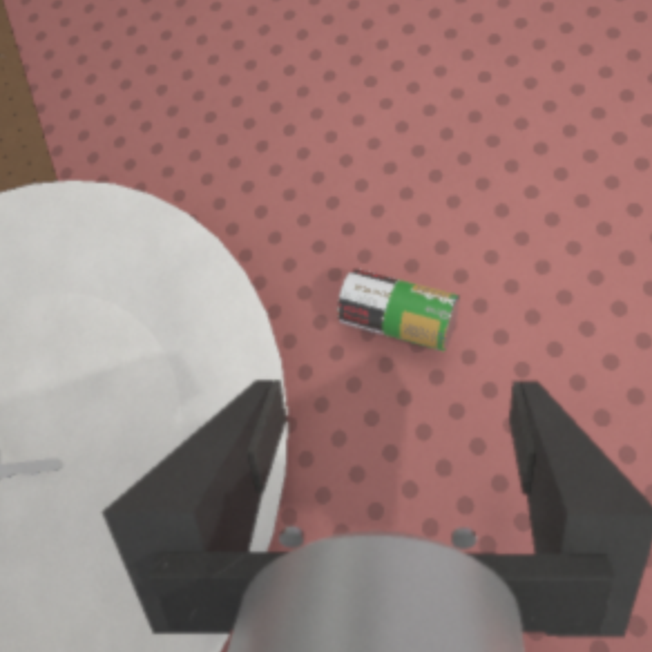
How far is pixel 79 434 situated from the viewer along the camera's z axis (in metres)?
0.293

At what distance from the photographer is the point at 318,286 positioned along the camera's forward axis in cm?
27.6

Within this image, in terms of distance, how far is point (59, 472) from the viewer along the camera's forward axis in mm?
293

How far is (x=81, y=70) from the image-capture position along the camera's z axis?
13.74 inches

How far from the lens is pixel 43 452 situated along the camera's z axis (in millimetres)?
297

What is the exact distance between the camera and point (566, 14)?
0.261 metres

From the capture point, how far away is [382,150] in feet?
0.914

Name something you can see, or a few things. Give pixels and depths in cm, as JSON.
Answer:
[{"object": "battery", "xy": [398, 309], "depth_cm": 23.4}, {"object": "plate", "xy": [30, 579], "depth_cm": 28.6}]

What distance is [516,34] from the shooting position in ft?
0.877
